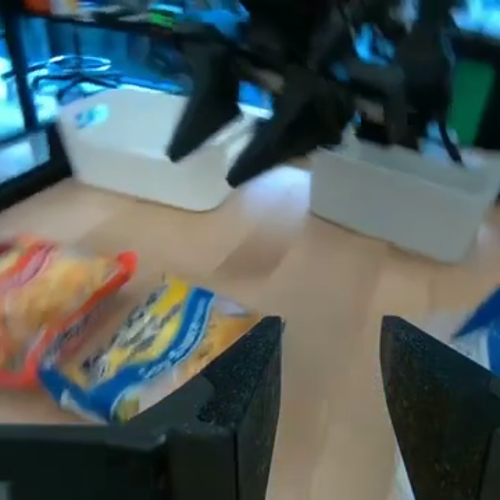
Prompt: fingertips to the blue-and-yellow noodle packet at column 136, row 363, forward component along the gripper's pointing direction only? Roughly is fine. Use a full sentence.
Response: The approach-axis offset between the TCP and the blue-and-yellow noodle packet at column 136, row 363 is 143 mm.

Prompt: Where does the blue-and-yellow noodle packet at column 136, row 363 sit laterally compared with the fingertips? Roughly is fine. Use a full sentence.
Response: Relative to the jaws, the side-to-side position of the blue-and-yellow noodle packet at column 136, row 363 is 104 mm left.

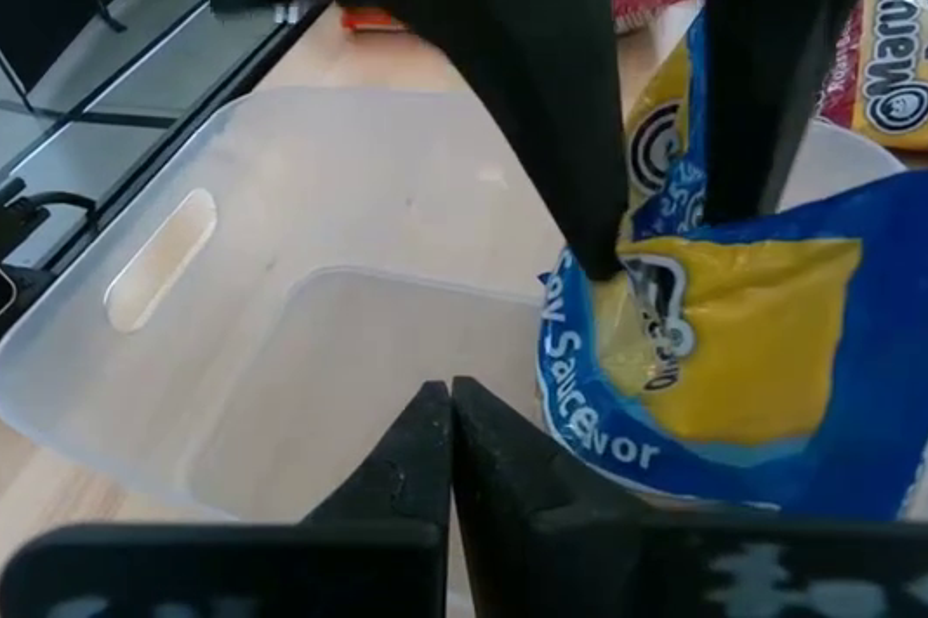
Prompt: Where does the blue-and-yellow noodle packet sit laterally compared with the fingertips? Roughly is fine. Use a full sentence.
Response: Relative to the jaws, the side-to-side position of the blue-and-yellow noodle packet is 44 mm right.

